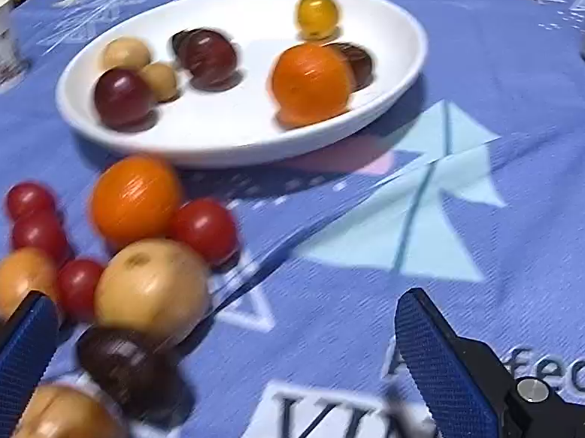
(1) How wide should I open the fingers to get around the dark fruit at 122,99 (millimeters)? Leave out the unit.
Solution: 35
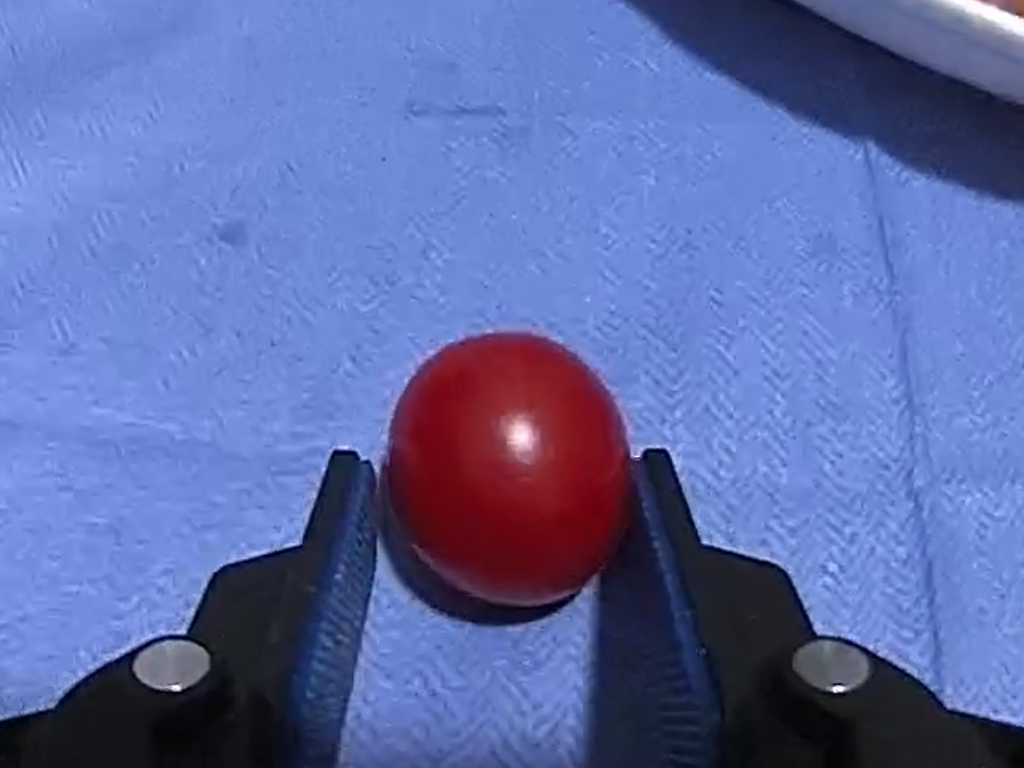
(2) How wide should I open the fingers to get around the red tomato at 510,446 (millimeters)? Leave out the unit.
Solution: 28
